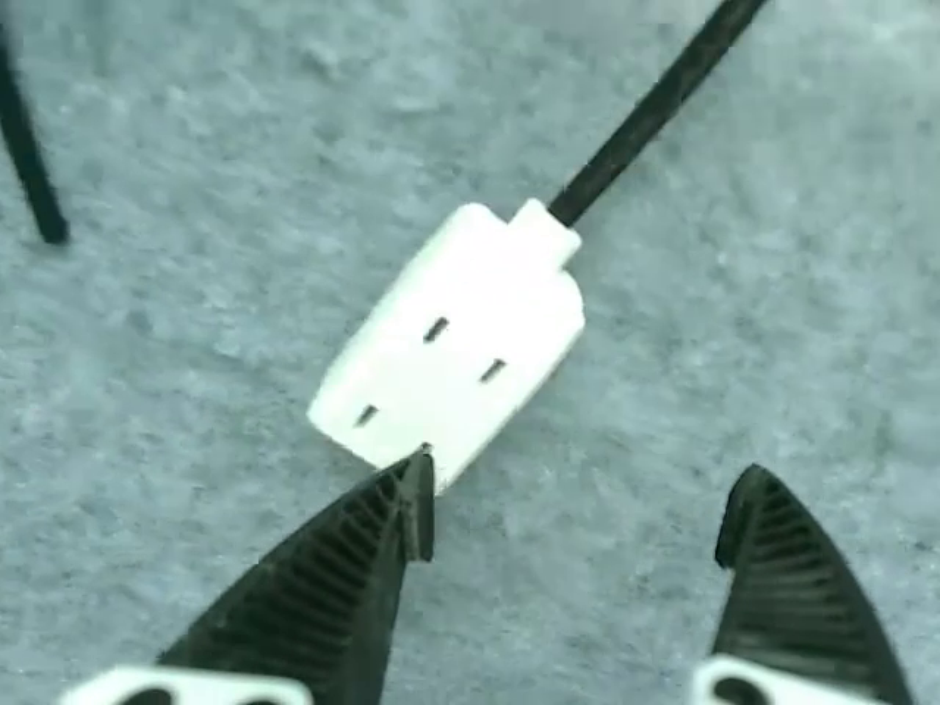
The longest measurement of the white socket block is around 0.06 meters.
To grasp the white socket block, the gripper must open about 0.03 meters.
